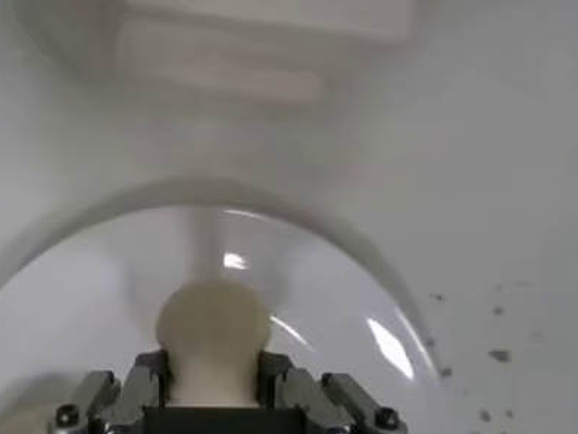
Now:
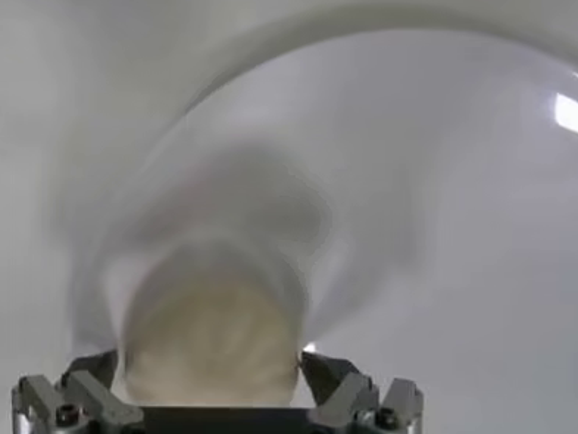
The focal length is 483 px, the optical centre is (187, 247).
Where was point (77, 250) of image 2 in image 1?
out of view
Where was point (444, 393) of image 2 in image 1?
out of view
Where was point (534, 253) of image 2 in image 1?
[295, 355]
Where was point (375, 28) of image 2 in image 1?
[163, 192]
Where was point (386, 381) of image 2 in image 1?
out of view
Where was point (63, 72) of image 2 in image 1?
out of view
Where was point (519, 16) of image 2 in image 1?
[267, 180]
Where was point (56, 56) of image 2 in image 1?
out of view
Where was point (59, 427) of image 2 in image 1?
on the gripper
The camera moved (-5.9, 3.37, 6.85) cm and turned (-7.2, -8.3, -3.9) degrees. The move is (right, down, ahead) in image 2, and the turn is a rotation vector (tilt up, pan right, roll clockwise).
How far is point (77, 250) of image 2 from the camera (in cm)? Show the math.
Same point in image 1: out of view, so can't triangulate
Estimated depth: about 24.3 cm
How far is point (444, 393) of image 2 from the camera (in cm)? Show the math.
Same point in image 1: out of view, so can't triangulate
Estimated depth: about 23.9 cm
